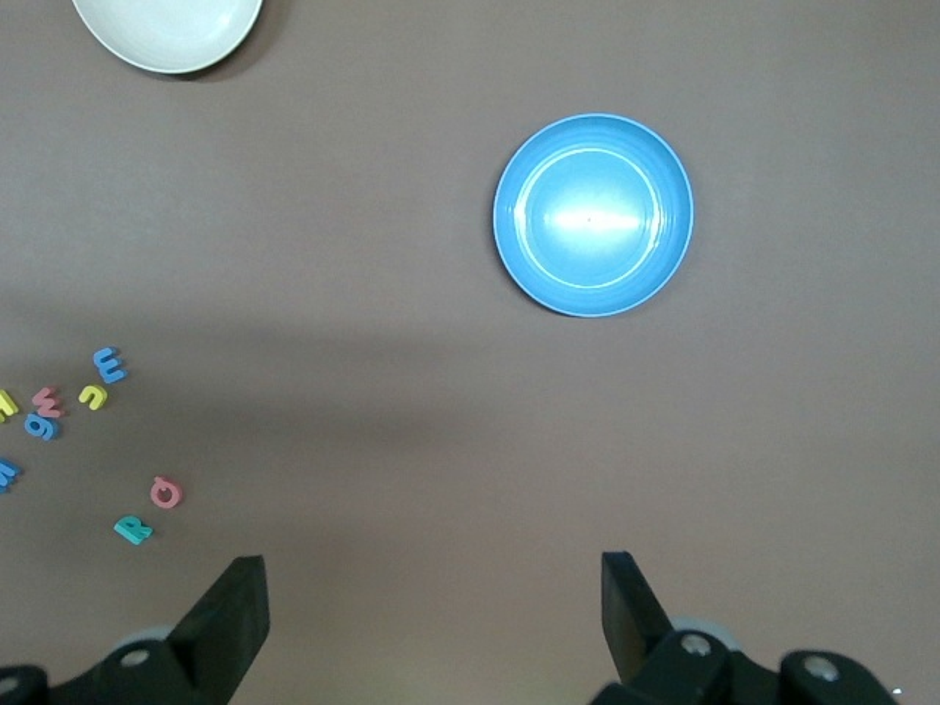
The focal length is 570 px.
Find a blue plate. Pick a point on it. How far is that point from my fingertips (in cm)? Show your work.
Where the fingertips would meet: at (435, 561), depth ≈ 16.4 cm
Blue plate: at (592, 209), depth ≈ 57.3 cm
Forward = object depth - fingertip depth = 57.3 - 16.4 = 40.9 cm
Right of the fingertips ≈ 13.1 cm
Down from the fingertips ≈ -20.7 cm
Straight-line distance = sqrt(forward^2 + right^2 + down^2) = sqrt(40.9^2 + 13.1^2 + (-20.7)^2) = 47.7 cm
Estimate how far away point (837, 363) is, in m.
0.590
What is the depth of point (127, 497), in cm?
64.8
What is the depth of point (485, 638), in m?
0.654
